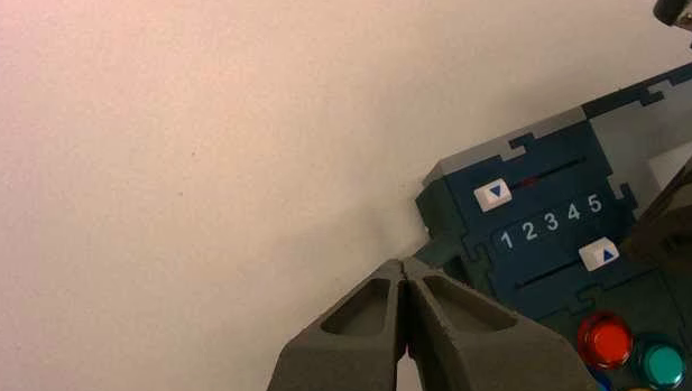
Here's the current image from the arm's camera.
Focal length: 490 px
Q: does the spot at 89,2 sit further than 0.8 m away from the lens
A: no
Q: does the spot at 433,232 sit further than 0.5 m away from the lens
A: no
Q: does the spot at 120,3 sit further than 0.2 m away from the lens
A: yes
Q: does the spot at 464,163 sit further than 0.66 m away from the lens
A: no
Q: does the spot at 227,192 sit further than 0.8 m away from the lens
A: no
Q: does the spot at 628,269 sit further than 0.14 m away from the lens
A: yes
